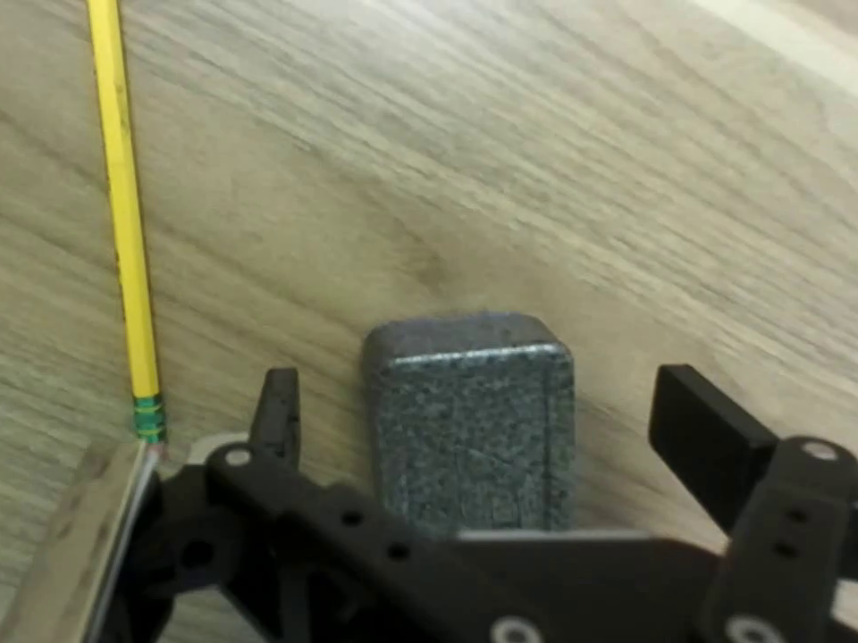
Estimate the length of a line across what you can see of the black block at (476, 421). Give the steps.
Physical size ≈ 5.5 cm
Edges: (366, 425), (573, 419)
Size in pixels = √((573 - 366)² + (425 - 419)²) = 207 px
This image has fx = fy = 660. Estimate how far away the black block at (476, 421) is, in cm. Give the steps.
Distance = focal length · physical size / size in pixels = 660 · 5.5 / 207 = 17.5 cm
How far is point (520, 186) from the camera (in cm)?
18.1
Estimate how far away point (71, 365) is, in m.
0.194
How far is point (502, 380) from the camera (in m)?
0.168
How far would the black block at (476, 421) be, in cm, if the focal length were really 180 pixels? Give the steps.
Distance = focal length · physical size / size in pixels = 180 · 5.5 / 207 = 4.8 cm
